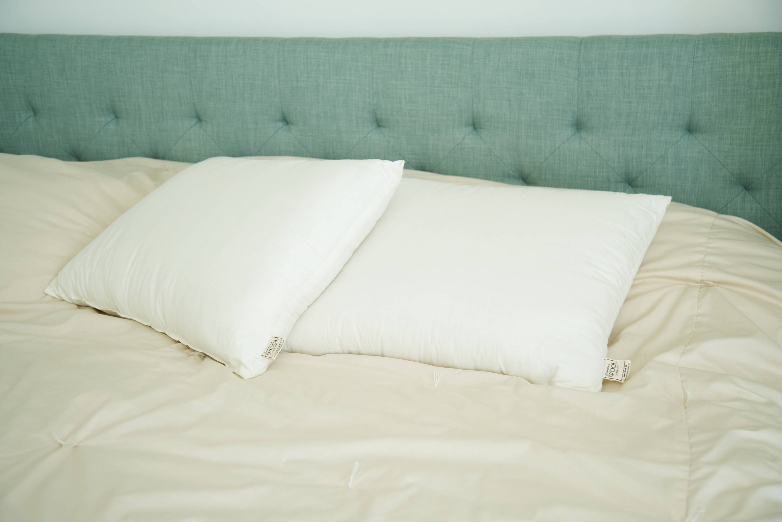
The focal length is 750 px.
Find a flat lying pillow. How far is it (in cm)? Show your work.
Pixel: (489, 282)
Edges: (299, 319), (643, 257)
Span in pixels = √((643 - 299)² + (319 - 257)²) = 350 px
Actual span ≈ 56.0 cm
Depth = focal length · actual span / span in pixels = 750 · 56.0 / 350 = 120.0 cm
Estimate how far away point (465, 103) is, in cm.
156.7
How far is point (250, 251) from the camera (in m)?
1.211
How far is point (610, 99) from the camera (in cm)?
147.3
